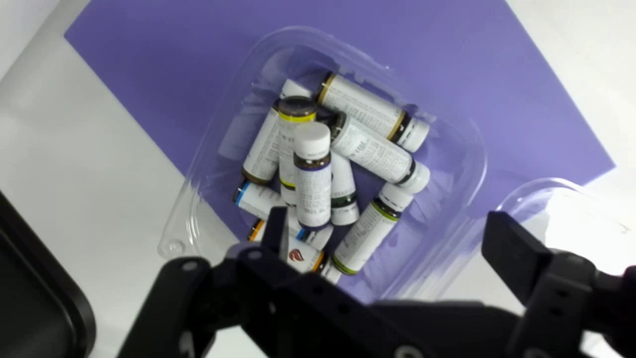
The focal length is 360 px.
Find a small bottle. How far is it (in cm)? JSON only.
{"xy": [312, 134], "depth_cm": 21.7}
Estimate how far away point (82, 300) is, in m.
0.360
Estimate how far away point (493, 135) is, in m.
0.257
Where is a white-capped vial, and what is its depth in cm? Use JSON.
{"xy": [259, 168], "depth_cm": 26.6}
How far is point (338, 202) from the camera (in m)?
0.262
